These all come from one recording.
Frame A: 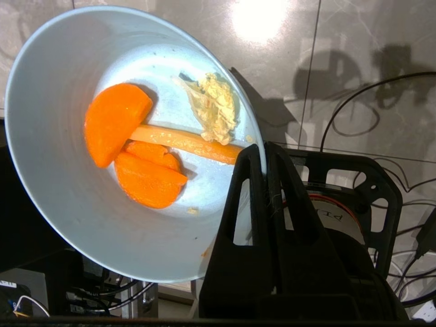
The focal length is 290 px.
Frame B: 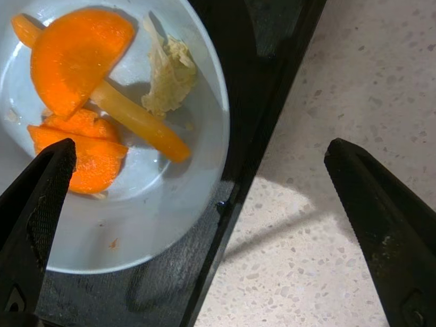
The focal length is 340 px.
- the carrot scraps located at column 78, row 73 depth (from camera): 141 mm
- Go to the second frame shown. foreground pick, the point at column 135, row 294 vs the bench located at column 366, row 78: the bench located at column 366, row 78
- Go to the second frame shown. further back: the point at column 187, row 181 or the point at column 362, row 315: the point at column 362, row 315
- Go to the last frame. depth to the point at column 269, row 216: 186 mm
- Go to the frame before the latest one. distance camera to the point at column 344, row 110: 684 mm
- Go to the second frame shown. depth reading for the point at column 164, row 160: 164 mm
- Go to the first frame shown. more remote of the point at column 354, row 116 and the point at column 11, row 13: the point at column 11, row 13
